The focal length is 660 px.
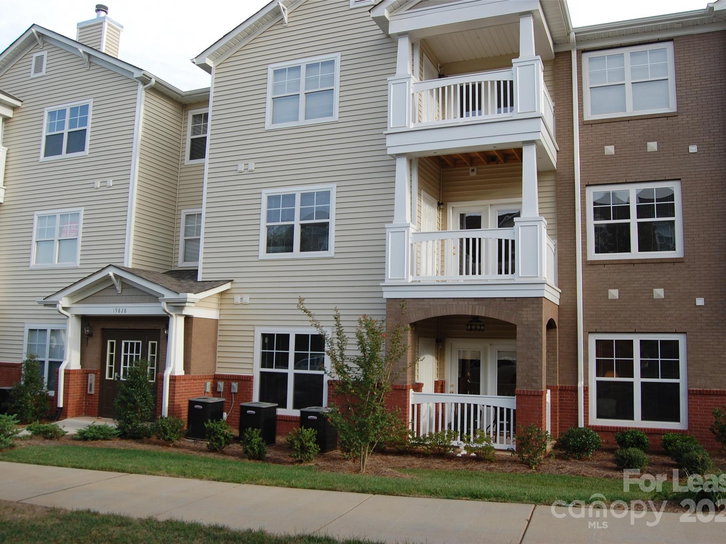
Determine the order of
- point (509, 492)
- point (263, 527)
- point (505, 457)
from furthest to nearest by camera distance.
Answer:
point (505, 457), point (509, 492), point (263, 527)

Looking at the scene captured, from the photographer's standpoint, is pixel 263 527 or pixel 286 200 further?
pixel 286 200

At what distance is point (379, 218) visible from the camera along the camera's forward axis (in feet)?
48.6

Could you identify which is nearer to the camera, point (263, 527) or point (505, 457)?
point (263, 527)

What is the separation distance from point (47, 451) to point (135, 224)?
7.35 metres

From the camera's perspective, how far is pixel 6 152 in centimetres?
1994

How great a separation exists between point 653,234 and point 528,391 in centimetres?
465

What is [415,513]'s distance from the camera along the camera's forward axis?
7879 millimetres

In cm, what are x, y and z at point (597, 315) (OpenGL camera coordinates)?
(497, -93, -1388)

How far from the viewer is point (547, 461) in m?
11.8

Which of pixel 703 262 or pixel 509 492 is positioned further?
pixel 703 262

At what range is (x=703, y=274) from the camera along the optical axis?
13163 mm

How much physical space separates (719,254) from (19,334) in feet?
59.1

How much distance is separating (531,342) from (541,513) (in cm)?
475

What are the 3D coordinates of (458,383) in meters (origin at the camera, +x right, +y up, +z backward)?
(2.28, -2.67, -15.62)

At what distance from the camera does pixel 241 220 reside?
54.1 feet

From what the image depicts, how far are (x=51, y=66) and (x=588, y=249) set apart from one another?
16.2 meters

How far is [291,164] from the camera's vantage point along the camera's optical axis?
16.1 m

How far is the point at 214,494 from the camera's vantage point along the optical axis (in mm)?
8929

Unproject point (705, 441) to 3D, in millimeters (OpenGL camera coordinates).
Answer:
(6632, -3296, -12688)

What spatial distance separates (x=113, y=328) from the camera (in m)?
16.7

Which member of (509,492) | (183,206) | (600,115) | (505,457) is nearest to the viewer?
(509,492)

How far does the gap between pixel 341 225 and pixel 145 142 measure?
6.69 meters
